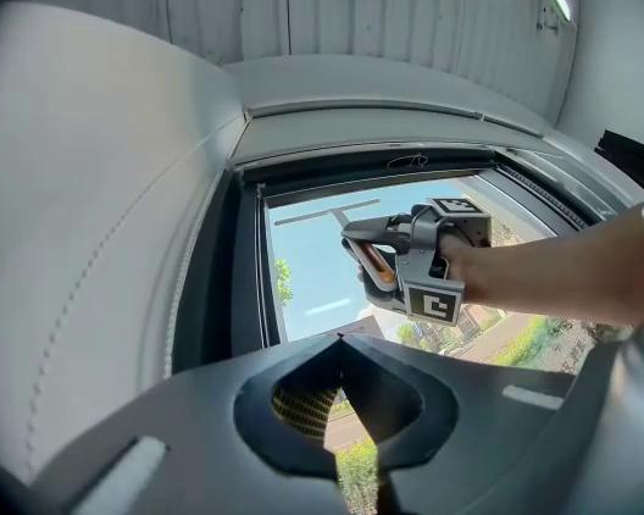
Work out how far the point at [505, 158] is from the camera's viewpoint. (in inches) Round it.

Depth: 16 in.

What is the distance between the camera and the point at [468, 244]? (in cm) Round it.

Somewhere near 18 cm.

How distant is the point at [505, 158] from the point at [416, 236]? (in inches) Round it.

Around 25 in.

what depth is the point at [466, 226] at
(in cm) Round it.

The depth is 18 cm.

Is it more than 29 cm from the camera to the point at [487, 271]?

No.

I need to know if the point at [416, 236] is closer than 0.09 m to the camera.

No.

